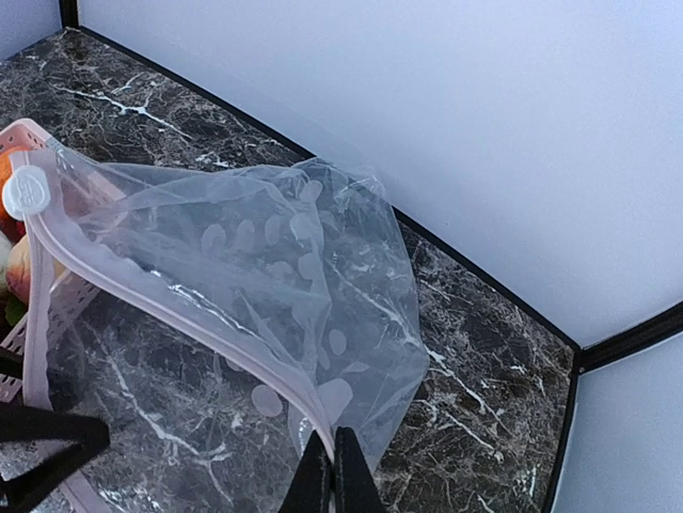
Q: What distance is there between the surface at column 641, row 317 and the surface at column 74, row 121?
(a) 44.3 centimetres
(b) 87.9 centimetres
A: b
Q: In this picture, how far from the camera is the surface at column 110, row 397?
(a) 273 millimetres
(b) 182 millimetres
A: a
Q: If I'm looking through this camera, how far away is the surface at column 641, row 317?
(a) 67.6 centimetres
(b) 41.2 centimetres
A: b
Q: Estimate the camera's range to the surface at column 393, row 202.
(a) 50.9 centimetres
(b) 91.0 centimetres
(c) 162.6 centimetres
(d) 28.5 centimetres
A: a
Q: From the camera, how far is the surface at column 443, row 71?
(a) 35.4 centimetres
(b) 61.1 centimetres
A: a
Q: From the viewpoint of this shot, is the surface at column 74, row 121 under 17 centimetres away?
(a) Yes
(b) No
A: b
